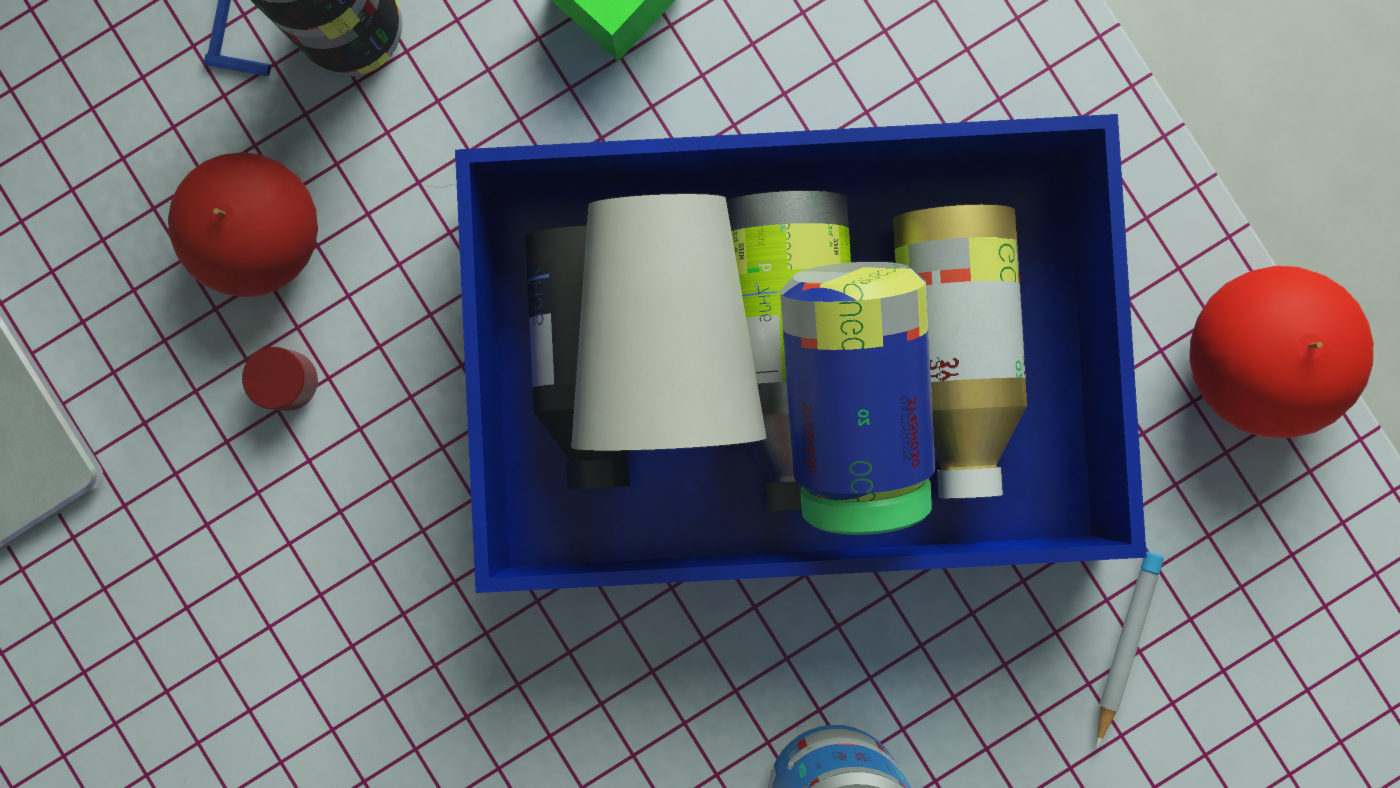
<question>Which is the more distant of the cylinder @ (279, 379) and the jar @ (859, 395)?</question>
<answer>cylinder</answer>
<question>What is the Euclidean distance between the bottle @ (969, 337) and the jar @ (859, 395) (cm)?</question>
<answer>9.1</answer>
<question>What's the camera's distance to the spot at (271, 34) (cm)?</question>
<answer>77.4</answer>
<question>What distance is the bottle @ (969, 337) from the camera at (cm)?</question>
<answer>70.5</answer>
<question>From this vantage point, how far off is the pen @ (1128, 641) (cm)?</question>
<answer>75.0</answer>
